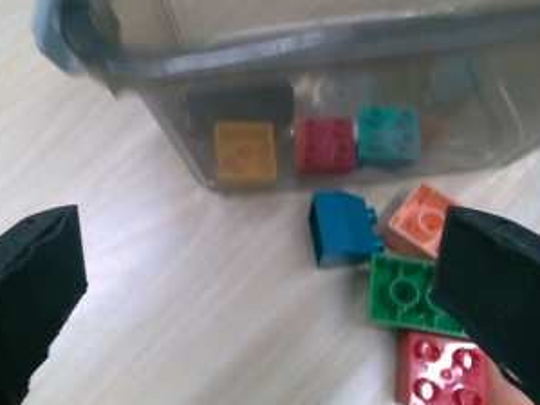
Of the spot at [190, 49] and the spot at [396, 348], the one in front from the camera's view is the spot at [190, 49].
